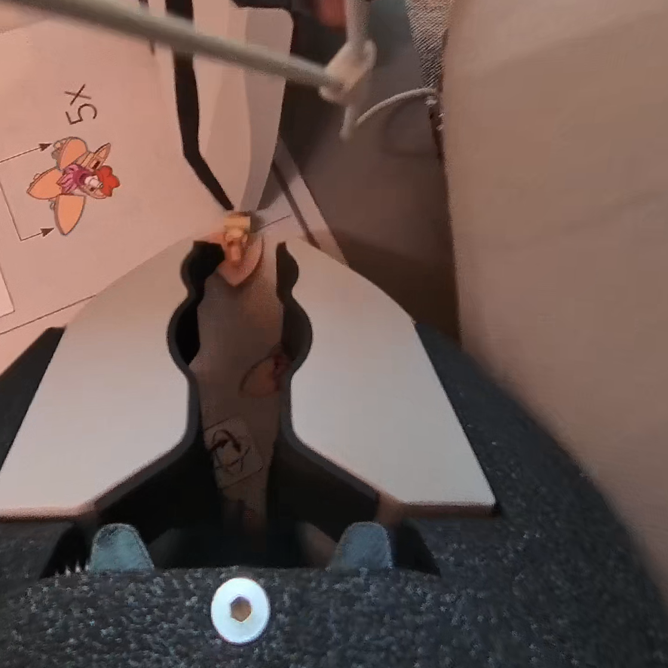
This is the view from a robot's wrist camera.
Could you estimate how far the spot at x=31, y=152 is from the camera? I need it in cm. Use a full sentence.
The camera is separated from the spot at x=31, y=152 by 13.1 centimetres.

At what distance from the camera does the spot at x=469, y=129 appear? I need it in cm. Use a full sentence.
From the viewpoint of this photo, the spot at x=469, y=129 is 8.7 centimetres away.

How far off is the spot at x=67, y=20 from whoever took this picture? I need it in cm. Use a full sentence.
The spot at x=67, y=20 is at a depth of 14.0 centimetres.

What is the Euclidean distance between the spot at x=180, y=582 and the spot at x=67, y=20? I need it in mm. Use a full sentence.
The straight-line distance between the spot at x=180, y=582 and the spot at x=67, y=20 is 178 millimetres.

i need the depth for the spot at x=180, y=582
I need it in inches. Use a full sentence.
The distance between the lens and the spot at x=180, y=582 is 2.1 inches.

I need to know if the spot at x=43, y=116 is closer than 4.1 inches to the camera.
nope

